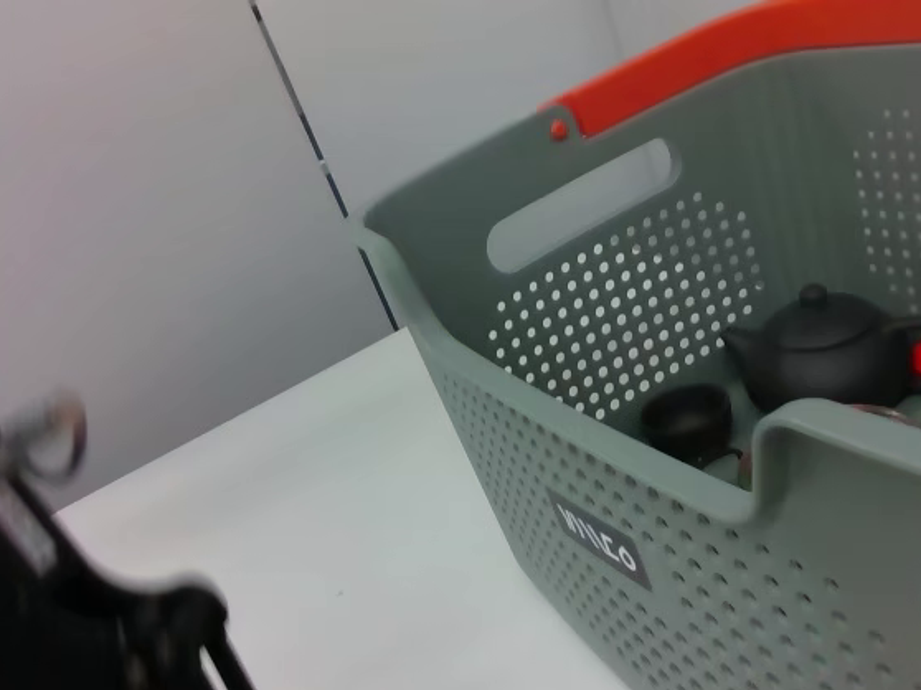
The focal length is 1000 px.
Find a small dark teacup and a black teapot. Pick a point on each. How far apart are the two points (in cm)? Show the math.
Small dark teacup: at (685, 415), depth ≈ 51.9 cm
Black teapot: at (822, 350), depth ≈ 48.0 cm
Difference in the image plane ≈ 6.5 cm
Depth difference = 51.9 - 48.0 = 3.9 cm
Straight-line distance = sqrt(difference in the image plane^2 + depth difference^2) = sqrt(6.5^2 + 3.9^2) = 7.6 cm
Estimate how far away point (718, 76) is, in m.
0.491
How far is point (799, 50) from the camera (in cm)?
48.0
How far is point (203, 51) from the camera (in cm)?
85.3
